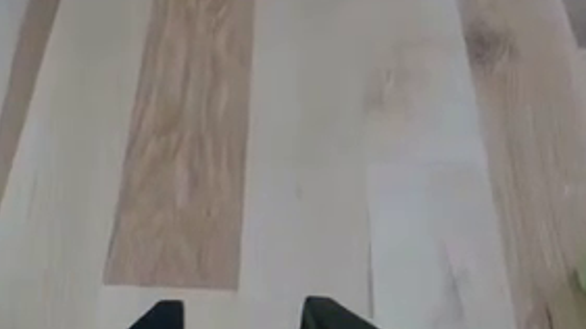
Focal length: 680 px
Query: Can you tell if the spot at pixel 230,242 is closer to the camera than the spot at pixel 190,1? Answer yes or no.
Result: Yes
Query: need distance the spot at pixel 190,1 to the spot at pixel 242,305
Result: 6.0 inches
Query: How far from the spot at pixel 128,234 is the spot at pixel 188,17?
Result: 4.5 inches
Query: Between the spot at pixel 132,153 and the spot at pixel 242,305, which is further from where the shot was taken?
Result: The spot at pixel 132,153
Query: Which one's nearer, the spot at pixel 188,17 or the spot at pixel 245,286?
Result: The spot at pixel 245,286
